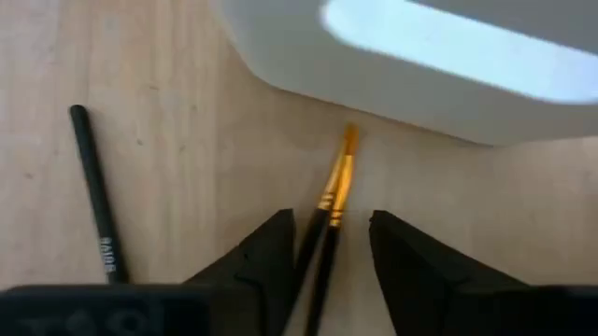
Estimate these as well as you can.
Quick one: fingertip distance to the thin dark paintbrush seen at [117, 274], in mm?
Around 76 millimeters, I'd say.

